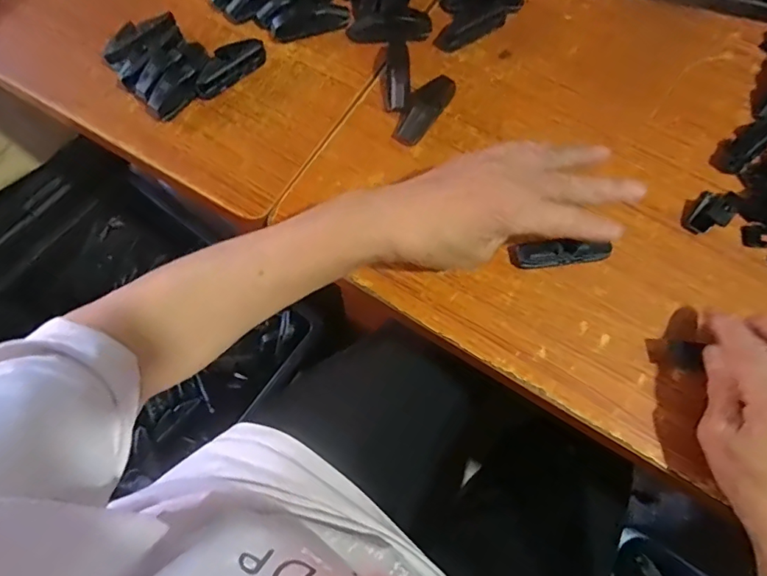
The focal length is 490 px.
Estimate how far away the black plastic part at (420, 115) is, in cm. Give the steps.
Endpoints: (447, 76), (396, 140)
Physical size ≈ 7.0 cm
Size in pixels = √((447 − 396)² + (140 − 76)²) = 82 px
Distance = focal length × physical size / size in pixels = 490 × 7.0 / 82 = 41.8 cm
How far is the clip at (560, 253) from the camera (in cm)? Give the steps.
Endpoints: (509, 256), (612, 249)
Physical size ≈ 7.9 cm
Size in pixels = √((612 − 509)² + (256 − 249)²) = 103 px
Distance = focal length × physical size / size in pixels = 490 × 7.9 / 103 = 37.6 cm
